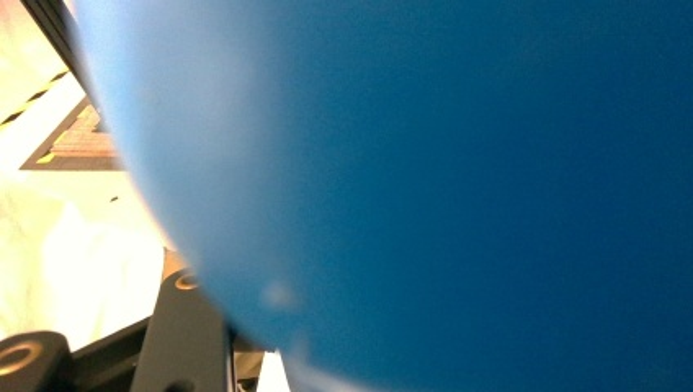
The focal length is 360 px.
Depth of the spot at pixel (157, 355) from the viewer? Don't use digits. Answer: six centimetres
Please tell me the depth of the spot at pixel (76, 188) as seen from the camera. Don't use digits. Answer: one hundred thirty-three centimetres
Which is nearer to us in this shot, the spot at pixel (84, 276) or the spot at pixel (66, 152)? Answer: the spot at pixel (84, 276)
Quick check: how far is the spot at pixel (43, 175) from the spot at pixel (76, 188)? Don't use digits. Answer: twenty centimetres
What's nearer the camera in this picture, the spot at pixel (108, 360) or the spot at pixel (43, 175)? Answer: the spot at pixel (108, 360)
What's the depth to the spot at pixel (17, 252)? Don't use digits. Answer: thirty-two centimetres
